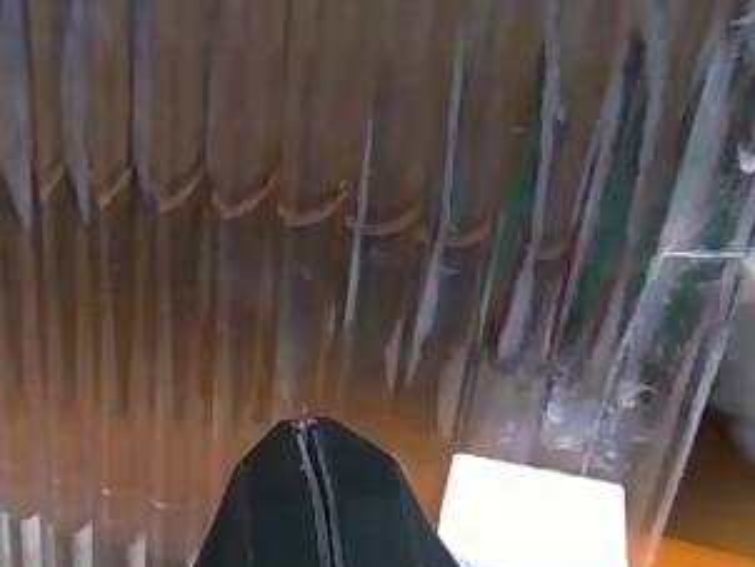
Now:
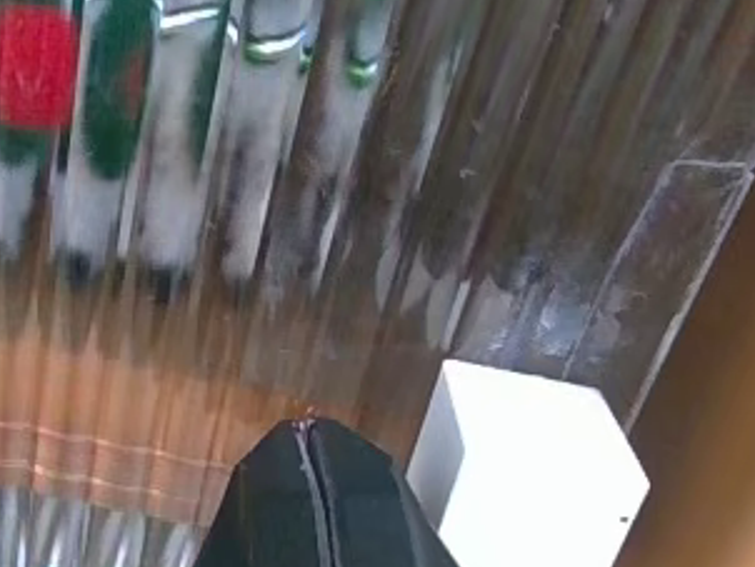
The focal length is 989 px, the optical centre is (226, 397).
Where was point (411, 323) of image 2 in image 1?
moved
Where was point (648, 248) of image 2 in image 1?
moved
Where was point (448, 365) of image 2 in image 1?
moved
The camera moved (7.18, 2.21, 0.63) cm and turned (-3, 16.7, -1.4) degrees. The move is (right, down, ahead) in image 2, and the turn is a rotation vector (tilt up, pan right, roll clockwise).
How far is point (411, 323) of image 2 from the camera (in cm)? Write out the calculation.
Same point in image 1: it moved, so can't triangulate
Depth by eye ≈ 11.4 cm
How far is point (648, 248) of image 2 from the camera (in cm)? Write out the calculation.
Same point in image 1: it moved, so can't triangulate
Depth by eye ≈ 11.0 cm
